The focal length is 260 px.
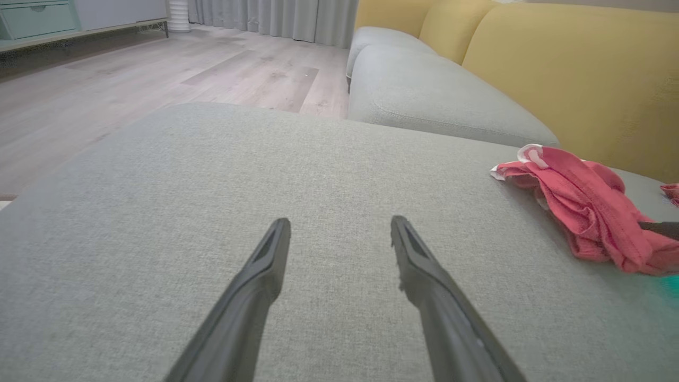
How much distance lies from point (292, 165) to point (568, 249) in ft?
0.987

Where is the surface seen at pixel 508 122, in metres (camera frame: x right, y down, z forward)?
(0.459, -0.218, 0.692)

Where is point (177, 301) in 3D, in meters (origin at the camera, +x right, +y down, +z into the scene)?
(-0.108, 0.066, 0.170)

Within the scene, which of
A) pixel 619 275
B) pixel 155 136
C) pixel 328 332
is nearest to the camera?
pixel 328 332

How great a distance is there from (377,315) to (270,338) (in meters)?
0.074

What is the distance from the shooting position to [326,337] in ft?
0.549

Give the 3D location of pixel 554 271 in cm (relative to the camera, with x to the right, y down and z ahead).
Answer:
(19.4, 6.3, 22.8)

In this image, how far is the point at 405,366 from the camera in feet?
0.533

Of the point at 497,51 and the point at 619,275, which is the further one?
the point at 497,51

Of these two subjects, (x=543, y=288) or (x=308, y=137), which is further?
(x=308, y=137)

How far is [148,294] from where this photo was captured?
0.171 metres

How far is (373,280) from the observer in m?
0.200

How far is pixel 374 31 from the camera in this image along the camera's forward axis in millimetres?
2080

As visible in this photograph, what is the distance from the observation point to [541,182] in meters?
0.262

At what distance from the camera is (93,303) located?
16.2cm

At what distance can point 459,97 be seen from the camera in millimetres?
739

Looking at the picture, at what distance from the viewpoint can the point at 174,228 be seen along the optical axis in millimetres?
212

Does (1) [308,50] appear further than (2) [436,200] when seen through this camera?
Yes

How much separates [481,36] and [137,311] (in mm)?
1716

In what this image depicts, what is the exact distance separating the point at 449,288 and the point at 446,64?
4.469 feet

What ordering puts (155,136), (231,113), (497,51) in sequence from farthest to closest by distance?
(497,51)
(231,113)
(155,136)

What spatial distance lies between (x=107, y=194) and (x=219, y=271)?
14.6 cm

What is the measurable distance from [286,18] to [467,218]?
3815mm
